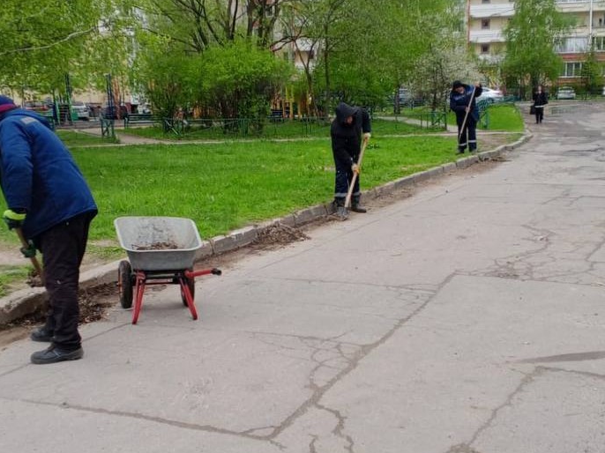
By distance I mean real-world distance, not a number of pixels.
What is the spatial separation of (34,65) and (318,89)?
57.0 ft

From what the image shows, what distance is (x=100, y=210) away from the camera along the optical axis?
10.4 meters

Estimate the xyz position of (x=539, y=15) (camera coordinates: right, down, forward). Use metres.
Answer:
(19.47, -17.37, 60.88)

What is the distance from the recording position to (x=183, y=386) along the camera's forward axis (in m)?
4.67

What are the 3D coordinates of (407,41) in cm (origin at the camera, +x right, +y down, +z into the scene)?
(387, -684, 2746)

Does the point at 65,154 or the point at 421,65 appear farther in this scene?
the point at 421,65

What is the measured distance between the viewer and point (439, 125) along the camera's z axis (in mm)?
28637

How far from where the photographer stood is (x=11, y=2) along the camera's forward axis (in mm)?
13418

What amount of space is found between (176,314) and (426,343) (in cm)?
220

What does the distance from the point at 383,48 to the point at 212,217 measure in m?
19.0

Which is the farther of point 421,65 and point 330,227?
point 421,65

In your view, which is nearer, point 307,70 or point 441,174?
point 441,174

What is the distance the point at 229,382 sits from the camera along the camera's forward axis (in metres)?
4.71

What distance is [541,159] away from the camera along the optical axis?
709 inches

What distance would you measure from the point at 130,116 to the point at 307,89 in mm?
8190

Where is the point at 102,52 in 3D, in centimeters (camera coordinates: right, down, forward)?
(-426, -371, 1587)

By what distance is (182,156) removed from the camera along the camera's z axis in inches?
749

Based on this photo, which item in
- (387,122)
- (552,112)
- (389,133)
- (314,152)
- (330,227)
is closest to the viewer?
(330,227)

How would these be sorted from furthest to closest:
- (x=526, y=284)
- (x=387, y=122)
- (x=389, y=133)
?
(x=387, y=122), (x=389, y=133), (x=526, y=284)

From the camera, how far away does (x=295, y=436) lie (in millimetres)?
3939

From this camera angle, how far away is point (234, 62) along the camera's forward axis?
2449 cm

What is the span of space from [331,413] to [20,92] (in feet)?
51.4

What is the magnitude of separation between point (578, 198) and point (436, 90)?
20135 millimetres
